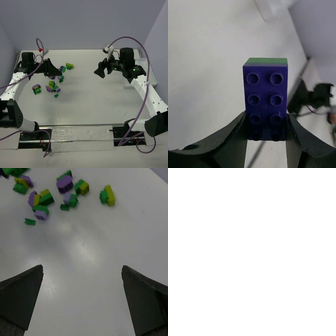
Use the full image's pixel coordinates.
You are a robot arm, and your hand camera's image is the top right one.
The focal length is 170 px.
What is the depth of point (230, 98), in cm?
42.7
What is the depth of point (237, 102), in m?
0.447
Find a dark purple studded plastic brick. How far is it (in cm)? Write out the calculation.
Pixel: (266, 104)
Opposite edges: (265, 58), (265, 140)
Size in pixels = 140 - 58 = 82 px
Actual size ≈ 6.5 cm
Depth = focal length * actual size / size in pixels = 170 * 6.5 / 82 = 13.5 cm
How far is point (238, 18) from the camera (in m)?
0.473
